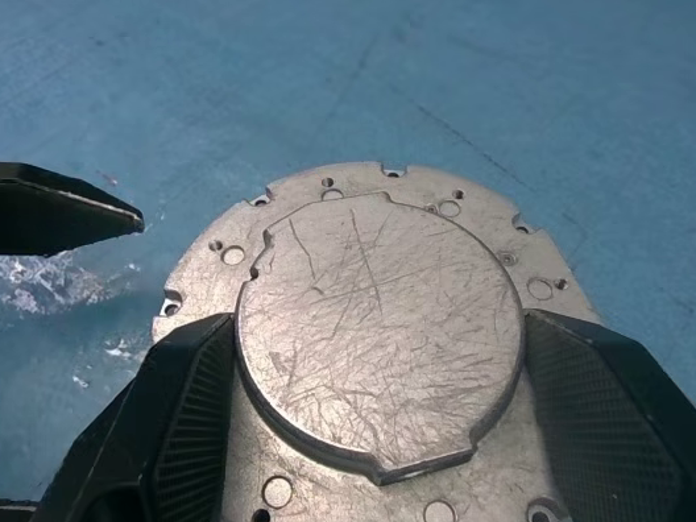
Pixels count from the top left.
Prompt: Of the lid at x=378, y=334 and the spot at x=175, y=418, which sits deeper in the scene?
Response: The lid at x=378, y=334

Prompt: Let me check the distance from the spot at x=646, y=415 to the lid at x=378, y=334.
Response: 4.5 centimetres

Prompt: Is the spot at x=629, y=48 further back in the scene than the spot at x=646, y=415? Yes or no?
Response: Yes

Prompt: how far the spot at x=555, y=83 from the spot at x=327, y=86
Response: 10.3 centimetres

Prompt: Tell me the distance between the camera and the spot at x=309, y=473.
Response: 8.9 centimetres

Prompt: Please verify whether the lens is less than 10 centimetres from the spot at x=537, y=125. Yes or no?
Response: No

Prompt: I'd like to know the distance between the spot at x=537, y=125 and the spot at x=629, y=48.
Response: 8.0 centimetres

